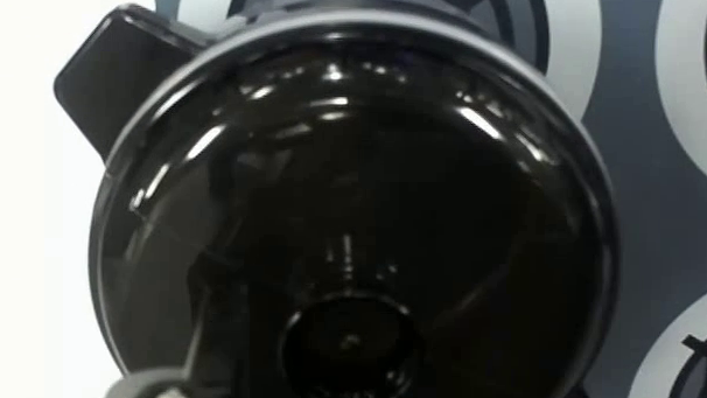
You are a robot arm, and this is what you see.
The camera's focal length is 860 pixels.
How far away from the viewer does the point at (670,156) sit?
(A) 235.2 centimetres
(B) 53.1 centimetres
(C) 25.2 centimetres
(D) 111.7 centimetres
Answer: (C) 25.2 centimetres
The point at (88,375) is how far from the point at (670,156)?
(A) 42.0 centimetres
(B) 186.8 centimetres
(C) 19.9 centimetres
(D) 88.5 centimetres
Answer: (C) 19.9 centimetres
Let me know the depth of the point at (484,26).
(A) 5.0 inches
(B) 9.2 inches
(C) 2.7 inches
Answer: (B) 9.2 inches
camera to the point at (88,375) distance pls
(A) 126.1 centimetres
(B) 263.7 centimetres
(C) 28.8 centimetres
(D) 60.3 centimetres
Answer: (C) 28.8 centimetres
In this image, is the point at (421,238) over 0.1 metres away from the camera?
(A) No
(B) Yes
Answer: (B) Yes
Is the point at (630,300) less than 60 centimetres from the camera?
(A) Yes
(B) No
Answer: (A) Yes
